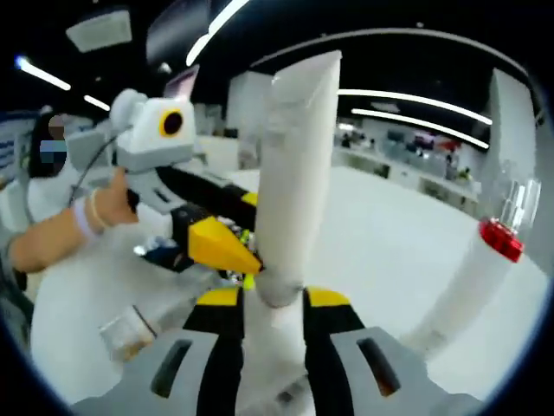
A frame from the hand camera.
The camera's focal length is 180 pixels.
By my estimate, the surface at x=149, y=126 is 0.115 meters from the camera.
From the camera's viewpoint, the farther of the surface at x=206, y=159 and the surface at x=318, y=72 is the surface at x=206, y=159.
The camera depth at the surface at x=235, y=143 is 1.971 meters.
Measured from the camera, the surface at x=248, y=96 is 3.832 meters away.
